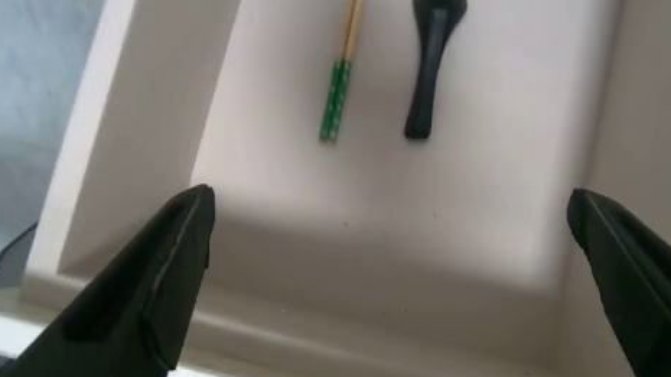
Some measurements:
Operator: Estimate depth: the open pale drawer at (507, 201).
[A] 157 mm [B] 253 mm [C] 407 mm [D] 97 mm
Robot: C
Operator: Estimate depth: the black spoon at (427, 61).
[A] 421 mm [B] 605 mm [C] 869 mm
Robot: A
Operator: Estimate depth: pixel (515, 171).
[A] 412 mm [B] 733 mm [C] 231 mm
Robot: A
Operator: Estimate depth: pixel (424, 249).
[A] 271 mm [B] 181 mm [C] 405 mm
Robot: C
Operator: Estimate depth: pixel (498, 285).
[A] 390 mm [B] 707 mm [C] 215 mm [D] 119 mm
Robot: A
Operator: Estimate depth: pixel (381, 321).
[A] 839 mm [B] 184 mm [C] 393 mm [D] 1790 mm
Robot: C
